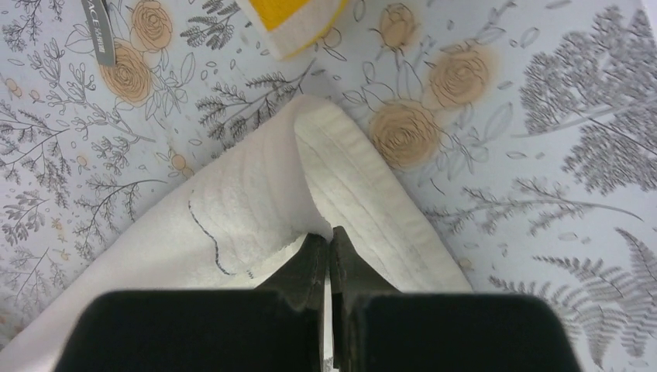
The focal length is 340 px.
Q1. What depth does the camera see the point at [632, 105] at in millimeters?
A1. About 151 millimeters

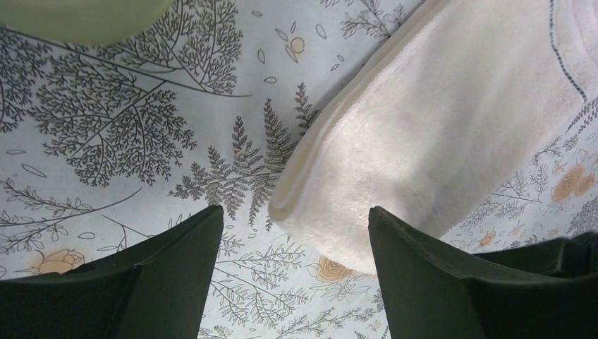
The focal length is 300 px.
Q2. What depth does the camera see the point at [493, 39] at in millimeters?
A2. About 190 millimeters

